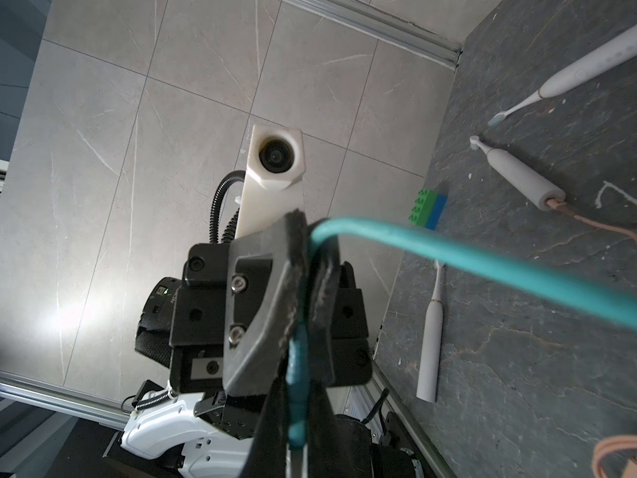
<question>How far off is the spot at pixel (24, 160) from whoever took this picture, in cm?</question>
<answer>Roughly 56.6 cm.</answer>
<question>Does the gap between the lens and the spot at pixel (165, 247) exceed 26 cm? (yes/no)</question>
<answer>Yes.</answer>
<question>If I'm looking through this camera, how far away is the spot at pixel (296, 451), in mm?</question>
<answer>Roughly 64 mm.</answer>
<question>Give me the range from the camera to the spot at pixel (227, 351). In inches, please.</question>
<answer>Roughly 3.9 in.</answer>
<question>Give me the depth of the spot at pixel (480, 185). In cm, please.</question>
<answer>Roughly 43.5 cm.</answer>
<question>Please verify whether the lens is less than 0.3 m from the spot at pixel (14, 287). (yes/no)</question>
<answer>No.</answer>
